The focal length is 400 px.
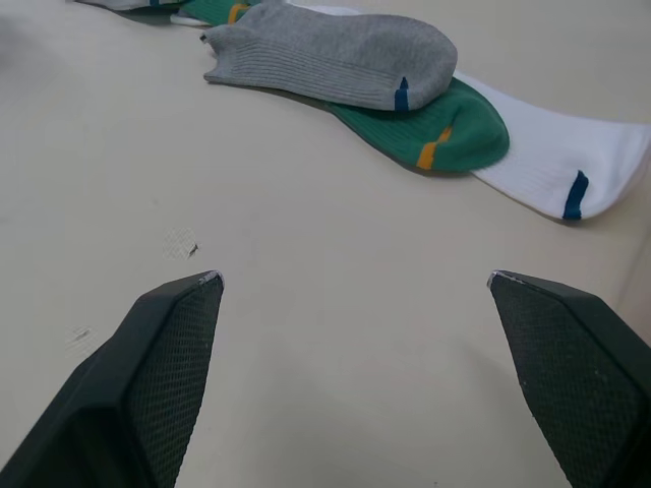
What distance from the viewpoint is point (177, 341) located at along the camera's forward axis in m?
0.07

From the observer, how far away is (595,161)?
209 millimetres

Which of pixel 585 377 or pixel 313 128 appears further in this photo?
pixel 313 128

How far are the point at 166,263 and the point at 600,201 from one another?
21.3 cm

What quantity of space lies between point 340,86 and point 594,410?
0.24m

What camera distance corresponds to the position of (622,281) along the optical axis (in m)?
0.17

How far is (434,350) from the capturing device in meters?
0.14

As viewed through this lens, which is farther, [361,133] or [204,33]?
[204,33]

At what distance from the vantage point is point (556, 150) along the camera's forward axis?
220mm

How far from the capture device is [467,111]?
225mm

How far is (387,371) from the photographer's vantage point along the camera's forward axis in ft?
0.45

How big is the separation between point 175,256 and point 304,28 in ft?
0.64

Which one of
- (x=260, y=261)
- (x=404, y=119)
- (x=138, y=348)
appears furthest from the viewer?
(x=404, y=119)

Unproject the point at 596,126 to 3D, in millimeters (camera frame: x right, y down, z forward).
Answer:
(157, -67, 227)

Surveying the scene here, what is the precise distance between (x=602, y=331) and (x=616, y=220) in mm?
166

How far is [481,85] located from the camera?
0.884ft

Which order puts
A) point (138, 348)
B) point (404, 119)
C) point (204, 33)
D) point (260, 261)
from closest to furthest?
point (138, 348) → point (260, 261) → point (404, 119) → point (204, 33)

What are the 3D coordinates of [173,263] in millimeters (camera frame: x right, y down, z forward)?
(-73, 11, 189)

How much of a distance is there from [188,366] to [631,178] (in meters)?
0.21

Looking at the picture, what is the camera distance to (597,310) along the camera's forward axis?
71 mm

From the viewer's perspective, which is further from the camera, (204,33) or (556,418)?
(204,33)

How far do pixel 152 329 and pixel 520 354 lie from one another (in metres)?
0.08

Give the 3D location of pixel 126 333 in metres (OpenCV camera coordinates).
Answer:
(-0.033, 0.015, 0.066)
